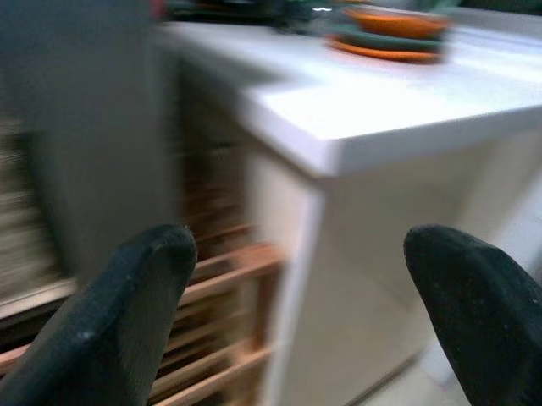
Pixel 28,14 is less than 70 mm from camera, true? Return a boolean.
False

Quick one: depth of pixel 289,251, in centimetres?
~34.2 cm.

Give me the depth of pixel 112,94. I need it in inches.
~8.0 in.

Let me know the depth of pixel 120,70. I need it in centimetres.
~20.0 cm.

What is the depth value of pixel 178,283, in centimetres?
~9.0 cm.

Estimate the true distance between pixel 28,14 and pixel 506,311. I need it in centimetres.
~21.8 cm.

